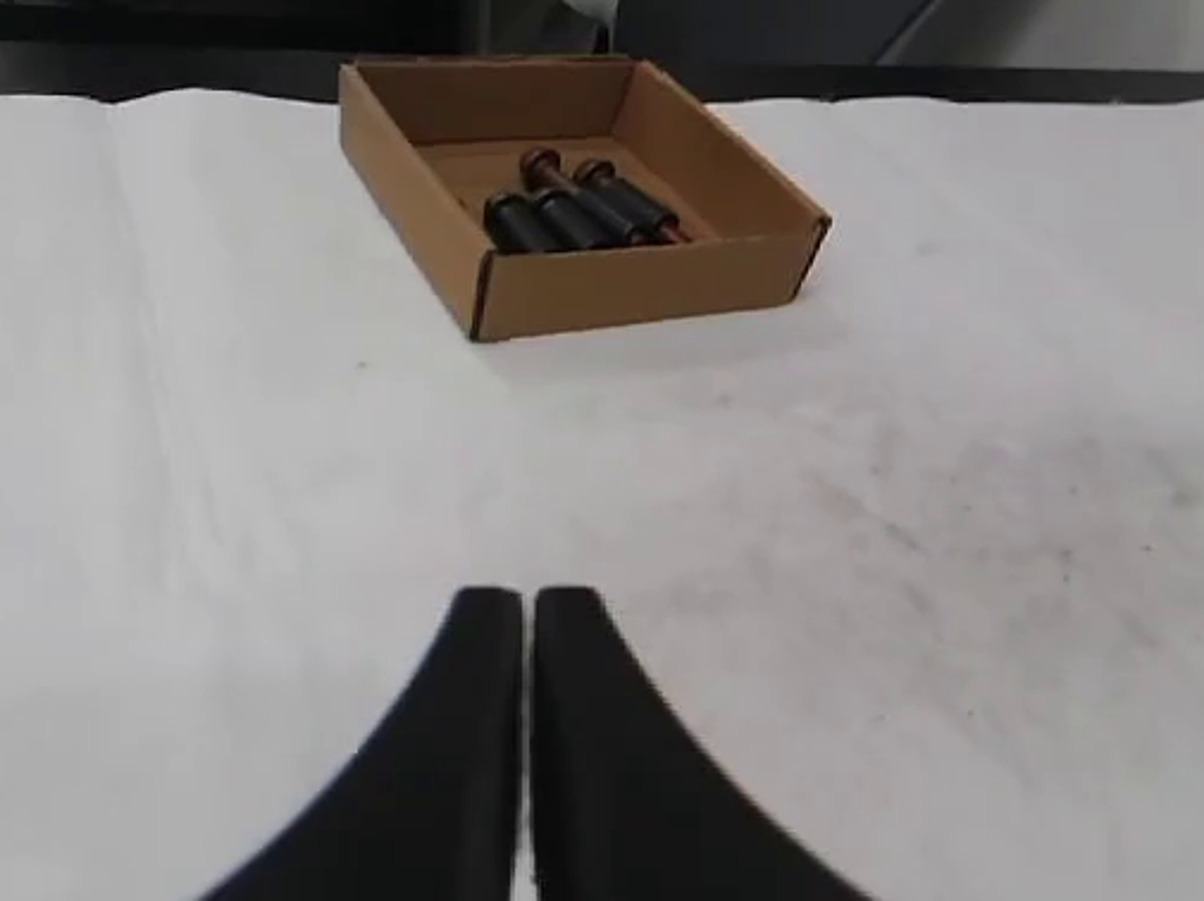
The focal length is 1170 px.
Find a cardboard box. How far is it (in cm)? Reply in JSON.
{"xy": [439, 134], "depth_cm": 54.1}
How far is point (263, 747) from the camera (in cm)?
27.1
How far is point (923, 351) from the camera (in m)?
0.472
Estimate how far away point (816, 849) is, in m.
0.277
